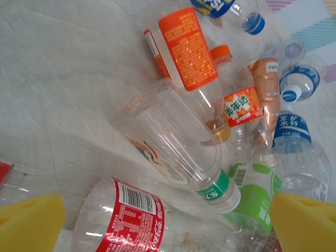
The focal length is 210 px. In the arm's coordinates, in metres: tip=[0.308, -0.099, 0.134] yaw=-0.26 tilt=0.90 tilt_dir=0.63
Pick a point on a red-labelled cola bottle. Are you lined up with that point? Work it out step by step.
Red-labelled cola bottle: pixel (131, 220)
Where the gripper would land, going straight down: (103, 191)
Gap right in the picture: about 0.013 m
Gap up in the picture: about -0.018 m
Picture right, in the arm's axes = (cos(yaw), sin(yaw)) = (cos(-0.26), sin(-0.26)) = (0.966, -0.257)
Picture up, in the arm's axes = (-sin(yaw), cos(yaw)) = (0.257, 0.966)
Move = gap right * picture right + gap up * picture up = 0.013 * (0.966, -0.257) + (-0.018) * (0.257, 0.966) = (0.008, -0.021) m
New position = tip + move = (0.308, -0.099) + (0.008, -0.021) = (0.316, -0.120) m
Distance to move = sqrt(0.008^2 + (-0.021)^2) = 0.022 m
Lined up (within 0.02 m)? 0.022 >= 0.02, so no
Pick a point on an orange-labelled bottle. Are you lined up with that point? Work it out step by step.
Orange-labelled bottle: pixel (186, 50)
Where the gripper would land, going straight down: (103, 191)
Gap right in the picture: about 0.068 m
Gap up in the picture: about 0.130 m
Picture right, in the arm's axes = (cos(yaw), sin(yaw)) = (cos(-0.26), sin(-0.26)) = (0.966, -0.257)
Picture up, in the arm's axes = (-sin(yaw), cos(yaw)) = (0.257, 0.966)
Move = gap right * picture right + gap up * picture up = 0.068 * (0.966, -0.257) + 0.130 * (0.257, 0.966) = (0.099, 0.108) m
New position = tip + move = (0.308, -0.099) + (0.099, 0.108) = (0.407, 0.009) m
Distance to move = sqrt(0.099^2 + 0.108^2) = 0.147 m
Lined up (within 0.02 m)? 0.147 >= 0.02, so no
